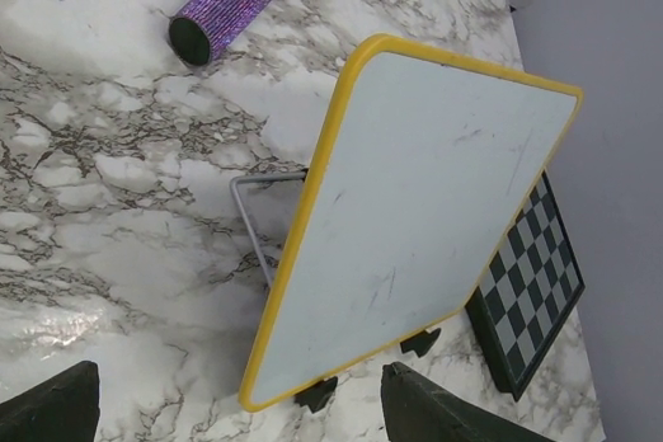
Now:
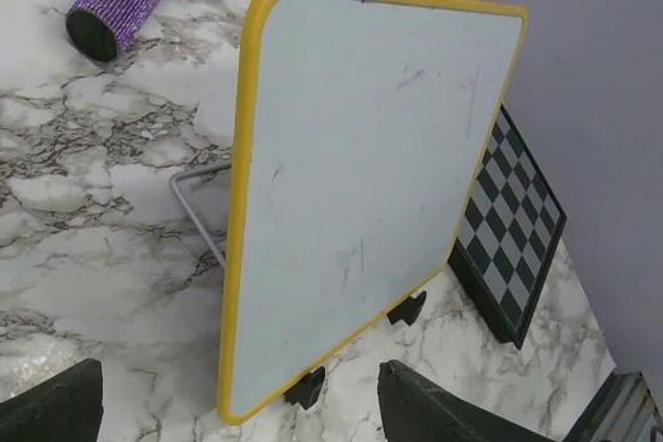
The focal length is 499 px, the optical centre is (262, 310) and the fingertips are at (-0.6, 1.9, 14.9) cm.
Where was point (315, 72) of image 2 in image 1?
[390, 118]
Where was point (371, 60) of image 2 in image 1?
[438, 114]
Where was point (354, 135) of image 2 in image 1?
[410, 176]
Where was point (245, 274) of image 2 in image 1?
[292, 280]
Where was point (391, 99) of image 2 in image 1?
[448, 151]
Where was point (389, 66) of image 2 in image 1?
[452, 122]
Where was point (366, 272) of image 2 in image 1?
[391, 299]
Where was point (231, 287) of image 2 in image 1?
[278, 289]
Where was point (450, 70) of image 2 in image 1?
[504, 133]
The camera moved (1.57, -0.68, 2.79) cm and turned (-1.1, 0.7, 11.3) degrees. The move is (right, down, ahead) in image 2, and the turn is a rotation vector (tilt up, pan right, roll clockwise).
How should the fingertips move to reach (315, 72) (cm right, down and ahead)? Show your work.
In image 1: (390, 118)
Lens distortion: small
Corrected for the turn = (390, 118) rotated by (1.1, -0.7, -11.3) degrees = (343, 87)
Disparity in x = 343 - 315 = 28 px
Pixels from centre = 343 - 262 = 81 px
Depth = (focal length * move right - pixels from centre * move ahead) / disparity = (499 * 1.57 - 81 * 2.79) / 28 = (783.43 - 225.99) / 28 = 557.44 / 28 = 19.9 cm
Right of the camera = (x - centre x) * depth / focal length = (315 - 262) * 19.9 / 499 = 2.1 cm
Down from the camera = (y - centre y) * depth / focal length = (72 - 310) * 19.9 / 499 = -9.5 cm
Offset = (right, down, depth) - fingertips = (2.1, -9.5, 19.9) - (-0.6, 1.9, 14.9) = (2.7, -11.4, 5.0) cm
Between the fingers? no
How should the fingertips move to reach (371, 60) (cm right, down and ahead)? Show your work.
In image 1: (438, 114)
Lens distortion: small
Corrected for the turn = (438, 114) rotated by (1.1, -0.7, -11.3) degrees = (390, 73)
Disparity in x = 390 - 371 = 19 px
Pixels from centre = 390 - 262 = 128 px
Depth = (focal length * move right - pixels from centre * move ahead) / disparity = (499 * 1.57 - 128 * 2.79) / 19 = (783.43 - 357.12) / 19 = 426.31 / 19 = 22.4 cm
Right of the camera: about 4.9 cm
Down from the camera: about -11.4 cm
Offset = (right, down, depth) - fingertips = (4.9, -11.4, 22.4) - (-0.6, 1.9, 14.9) = (5.5, -13.3, 7.5) cm
Between the fingers? no
